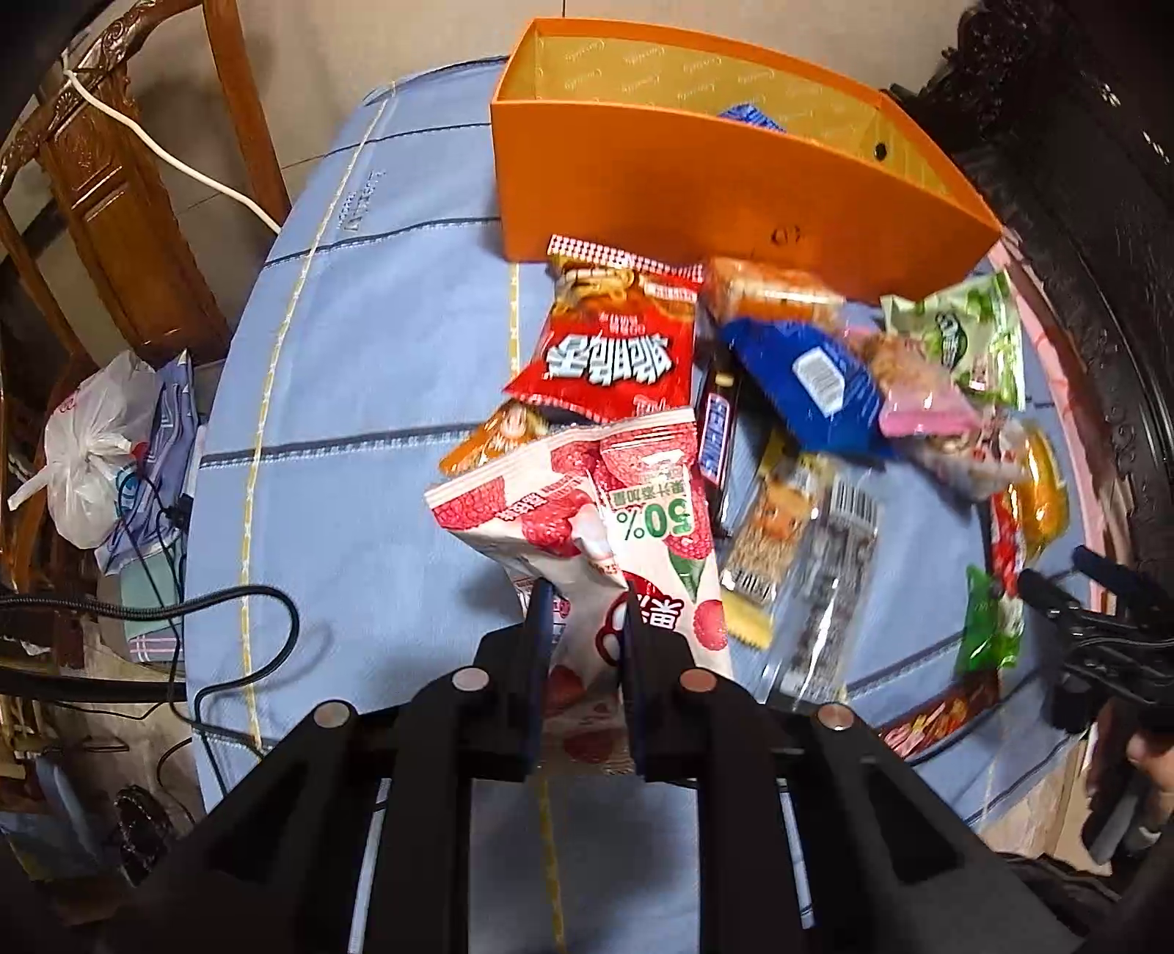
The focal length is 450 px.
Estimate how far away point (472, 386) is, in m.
0.229
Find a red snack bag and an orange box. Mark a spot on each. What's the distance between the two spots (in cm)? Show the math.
Red snack bag: pixel (613, 356), depth: about 20.7 cm
Orange box: pixel (613, 147), depth: about 17.4 cm
Offset across the image: about 10.4 cm
Depth offset = 20.7 - 17.4 = 3.3 cm
Distance = sqrt(offset across the image^2 + depth offset^2) = sqrt(10.4^2 + 3.3^2) = 10.9 cm
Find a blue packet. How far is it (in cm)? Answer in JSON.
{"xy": [821, 389], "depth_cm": 17.7}
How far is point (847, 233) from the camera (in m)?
0.208
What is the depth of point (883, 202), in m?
0.177
